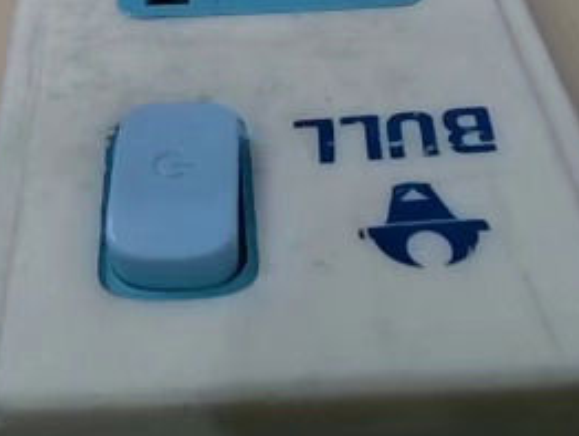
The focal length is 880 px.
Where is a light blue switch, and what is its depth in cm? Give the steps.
Pixel: (171, 198)
Endpoints: (107, 196), (239, 196)
Size in the image = 239 - 107 = 132 px
Real size ≈ 1.0 cm
Depth = focal length × real size / size in the image = 880 × 1.0 / 132 = 6.7 cm
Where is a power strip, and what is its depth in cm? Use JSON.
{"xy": [310, 291], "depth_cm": 6.4}
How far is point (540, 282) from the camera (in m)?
0.064
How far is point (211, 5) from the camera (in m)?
0.088
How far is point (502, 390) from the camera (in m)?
0.060
